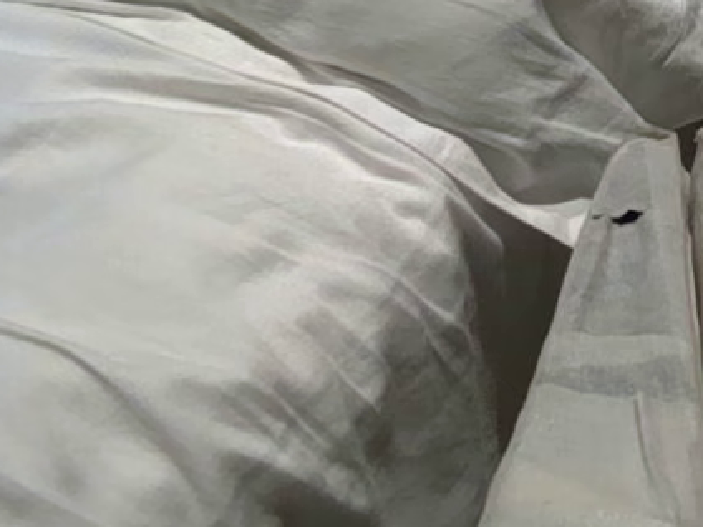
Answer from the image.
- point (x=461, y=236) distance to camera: 367mm
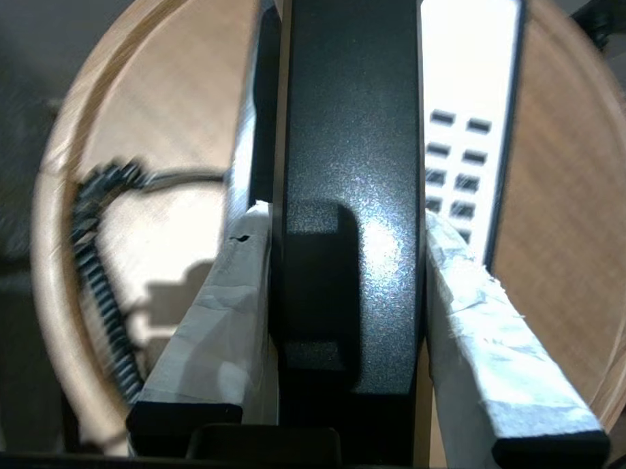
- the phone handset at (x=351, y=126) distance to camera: 111mm
